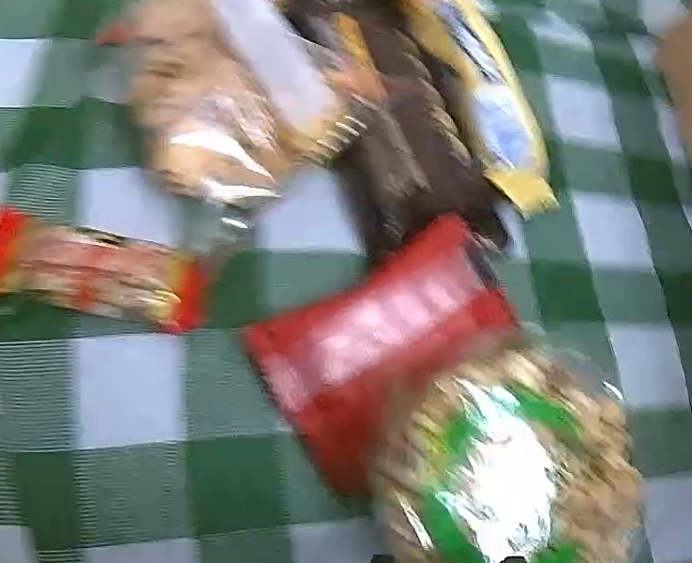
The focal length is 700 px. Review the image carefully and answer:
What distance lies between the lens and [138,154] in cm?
22.3

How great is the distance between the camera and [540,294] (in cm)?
24.5

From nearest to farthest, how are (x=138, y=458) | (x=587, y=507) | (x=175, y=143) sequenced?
(x=587, y=507) < (x=138, y=458) < (x=175, y=143)

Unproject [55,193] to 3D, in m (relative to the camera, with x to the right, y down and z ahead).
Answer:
(-0.093, -0.031, 0.210)

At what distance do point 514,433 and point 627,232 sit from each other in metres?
0.160

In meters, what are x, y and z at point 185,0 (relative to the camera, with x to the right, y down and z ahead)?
(-0.051, -0.087, 0.199)

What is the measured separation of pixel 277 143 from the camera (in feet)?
0.689

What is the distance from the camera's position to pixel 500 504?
13.4 cm

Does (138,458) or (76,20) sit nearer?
(138,458)

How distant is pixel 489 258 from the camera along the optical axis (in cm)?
24.5

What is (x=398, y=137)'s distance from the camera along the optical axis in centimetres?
23.4

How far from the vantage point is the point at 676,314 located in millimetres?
261

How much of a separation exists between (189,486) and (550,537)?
0.331ft

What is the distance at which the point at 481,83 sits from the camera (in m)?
0.241

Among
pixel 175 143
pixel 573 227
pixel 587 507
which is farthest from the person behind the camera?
pixel 573 227

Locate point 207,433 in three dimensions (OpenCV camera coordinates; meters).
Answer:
(-0.040, 0.042, 0.192)

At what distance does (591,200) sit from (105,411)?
0.657 feet

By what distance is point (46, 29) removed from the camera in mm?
233

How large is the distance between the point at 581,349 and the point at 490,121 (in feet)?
0.290

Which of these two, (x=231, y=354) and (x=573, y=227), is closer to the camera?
(x=231, y=354)

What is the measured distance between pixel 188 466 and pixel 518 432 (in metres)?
0.094

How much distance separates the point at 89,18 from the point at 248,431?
165mm

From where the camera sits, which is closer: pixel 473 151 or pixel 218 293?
pixel 218 293
